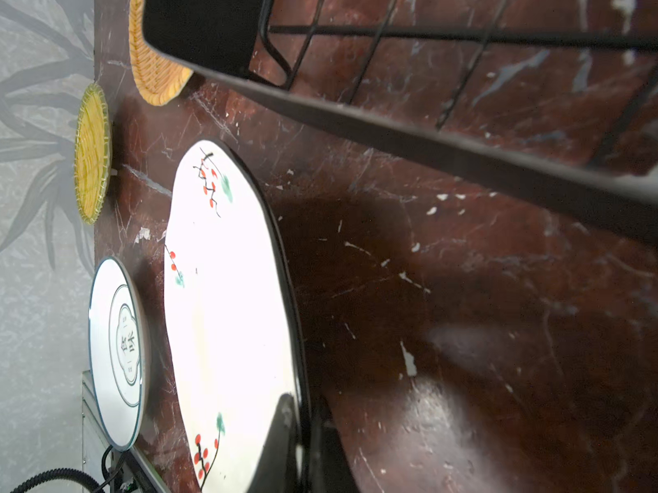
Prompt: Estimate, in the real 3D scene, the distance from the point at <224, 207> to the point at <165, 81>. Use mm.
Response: Roughly 142 millimeters.

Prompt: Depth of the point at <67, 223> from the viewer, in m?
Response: Roughly 0.452 meters.

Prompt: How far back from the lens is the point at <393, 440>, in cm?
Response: Roughly 12.2 centimeters.

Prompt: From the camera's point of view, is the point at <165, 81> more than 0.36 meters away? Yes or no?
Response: No.

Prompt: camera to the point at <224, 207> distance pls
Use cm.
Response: Roughly 14.0 centimeters.

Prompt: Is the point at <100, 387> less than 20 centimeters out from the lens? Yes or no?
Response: No.

